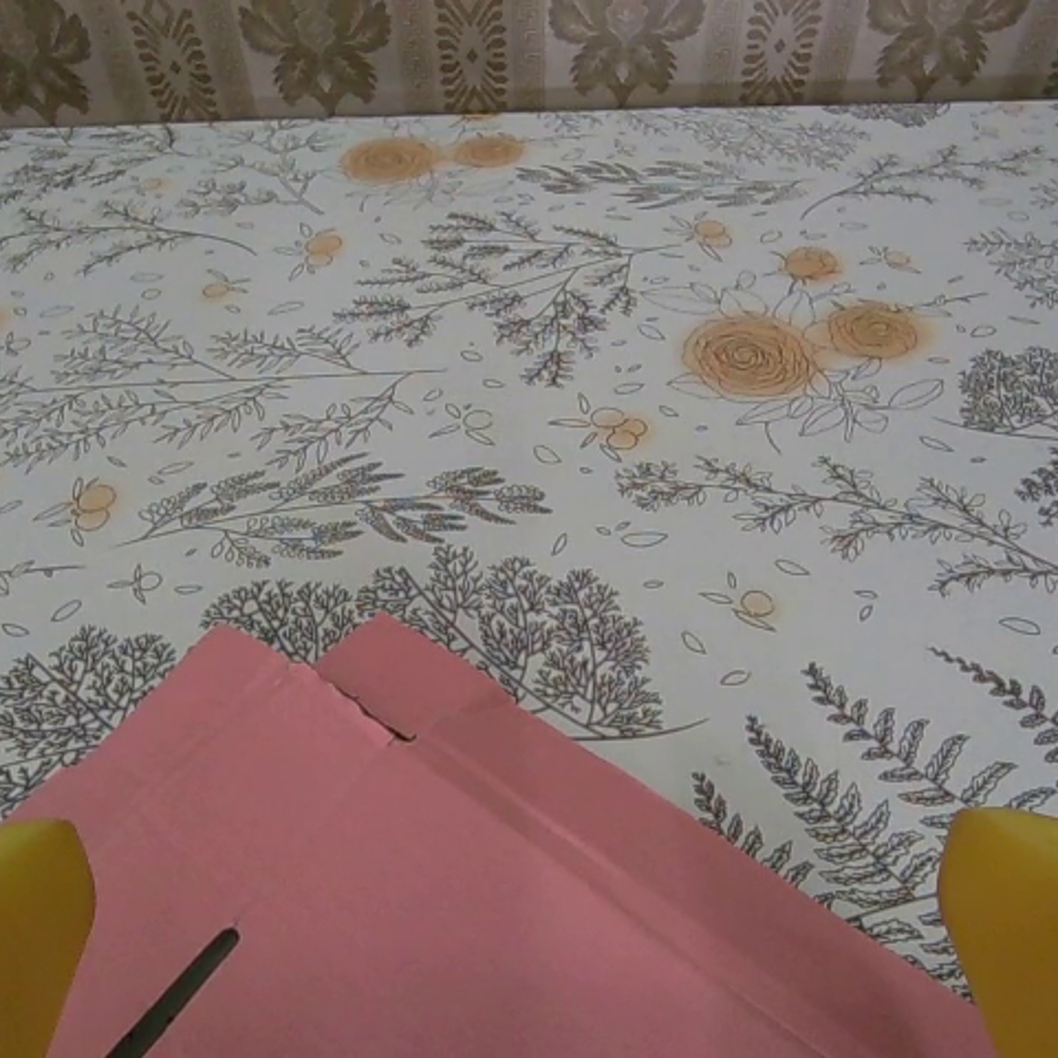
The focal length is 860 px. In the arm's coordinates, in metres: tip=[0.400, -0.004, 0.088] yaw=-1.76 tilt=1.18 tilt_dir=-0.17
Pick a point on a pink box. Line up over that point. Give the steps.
Pink box: pixel (439, 880)
Going straight down, the gripper lands at: (533, 1012)
Error right in the image ~ -0.016 m
Error up in the image ~ 0.022 m
Image right, in the arm's axes = (cos(yaw), sin(yaw)) = (cos(-1.76), sin(-1.76)) = (-0.188, -0.982)
Image up, in the arm's axes = (-sin(yaw), cos(yaw)) = (0.982, -0.188)
Move = error right * image right + error up * image up = -0.016 * (-0.188, -0.982) + 0.022 * (0.982, -0.188) = (0.025, 0.012) m
Goal = tip + move = (0.400, -0.004) + (0.025, 0.012) = (0.425, 0.008) m
Distance to move = sqrt(0.025**2 + 0.012**2) = 0.028 m
Already lined up (within 0.02 m)? 0.028 >= 0.02, so no
